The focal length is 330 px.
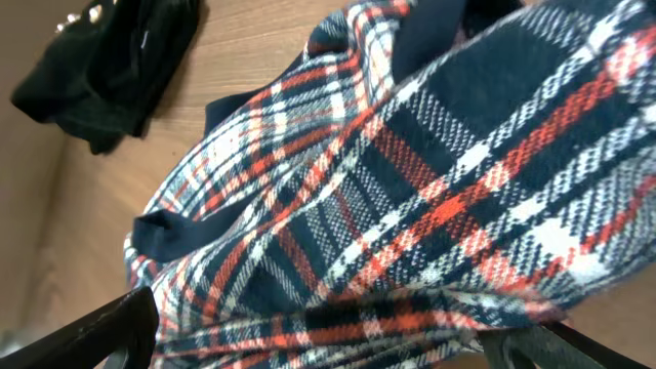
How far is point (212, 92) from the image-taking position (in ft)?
1.069

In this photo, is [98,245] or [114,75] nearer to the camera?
[114,75]

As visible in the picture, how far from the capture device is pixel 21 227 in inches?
27.53

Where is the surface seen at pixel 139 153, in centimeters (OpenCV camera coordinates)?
(-23.6, -3.9, 42.3)

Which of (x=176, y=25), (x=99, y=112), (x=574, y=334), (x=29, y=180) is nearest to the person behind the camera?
(x=574, y=334)

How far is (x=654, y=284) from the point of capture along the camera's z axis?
0.112m

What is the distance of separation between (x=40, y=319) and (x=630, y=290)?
834 mm

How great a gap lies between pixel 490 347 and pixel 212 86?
318mm

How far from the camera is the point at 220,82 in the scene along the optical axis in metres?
0.319

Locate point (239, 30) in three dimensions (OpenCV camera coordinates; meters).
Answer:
(-0.080, -0.145, 0.312)

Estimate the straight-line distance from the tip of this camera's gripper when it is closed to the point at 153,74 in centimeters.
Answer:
37.7

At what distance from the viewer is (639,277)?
0.114 metres

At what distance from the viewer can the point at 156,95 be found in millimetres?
397

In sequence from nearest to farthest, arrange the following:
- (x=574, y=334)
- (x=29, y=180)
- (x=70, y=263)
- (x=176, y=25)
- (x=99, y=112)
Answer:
(x=574, y=334), (x=176, y=25), (x=99, y=112), (x=70, y=263), (x=29, y=180)

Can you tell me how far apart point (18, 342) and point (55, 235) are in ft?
0.870

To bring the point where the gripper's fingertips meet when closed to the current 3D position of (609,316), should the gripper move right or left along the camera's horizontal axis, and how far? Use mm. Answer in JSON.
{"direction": "right", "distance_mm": 102}

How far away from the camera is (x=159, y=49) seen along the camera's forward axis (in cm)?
36.6

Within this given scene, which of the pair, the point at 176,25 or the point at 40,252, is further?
the point at 40,252

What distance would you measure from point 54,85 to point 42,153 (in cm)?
36.4

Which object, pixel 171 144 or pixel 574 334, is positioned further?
pixel 171 144

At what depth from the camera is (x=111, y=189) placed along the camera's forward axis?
470 mm

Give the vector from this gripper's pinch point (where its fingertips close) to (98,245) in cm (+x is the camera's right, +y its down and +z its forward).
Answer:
(-32.1, 5.3, 37.4)

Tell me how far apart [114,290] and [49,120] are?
10.85 inches

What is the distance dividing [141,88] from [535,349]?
0.424m

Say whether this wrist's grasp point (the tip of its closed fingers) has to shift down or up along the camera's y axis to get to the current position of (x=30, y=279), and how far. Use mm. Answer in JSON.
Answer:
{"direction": "down", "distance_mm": 172}

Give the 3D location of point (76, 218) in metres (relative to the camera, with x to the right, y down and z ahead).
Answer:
(-0.422, 0.060, 0.560)

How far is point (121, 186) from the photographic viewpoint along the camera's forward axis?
0.446 meters
